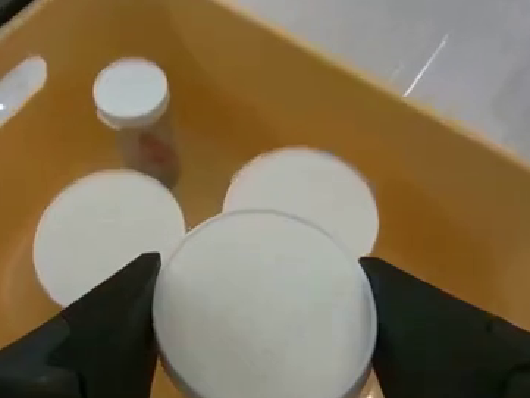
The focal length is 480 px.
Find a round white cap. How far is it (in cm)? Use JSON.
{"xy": [112, 219], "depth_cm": 14.4}
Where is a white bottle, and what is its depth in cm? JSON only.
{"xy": [131, 85], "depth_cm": 17.1}
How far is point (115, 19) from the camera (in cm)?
18.1
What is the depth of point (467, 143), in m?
0.14
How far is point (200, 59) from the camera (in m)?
0.19
